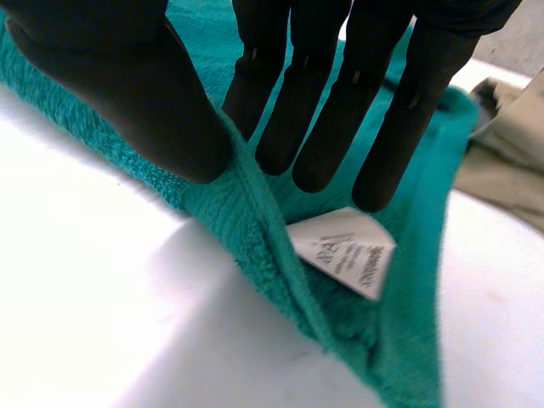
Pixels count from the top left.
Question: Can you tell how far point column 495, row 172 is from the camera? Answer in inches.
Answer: 7.4

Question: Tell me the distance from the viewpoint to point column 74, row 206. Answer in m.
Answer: 0.138

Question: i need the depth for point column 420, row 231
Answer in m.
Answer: 0.158

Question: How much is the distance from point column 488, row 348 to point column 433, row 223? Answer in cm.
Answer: 6.0

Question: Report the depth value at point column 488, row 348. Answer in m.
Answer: 0.125

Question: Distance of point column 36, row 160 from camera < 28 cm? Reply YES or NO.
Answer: YES.

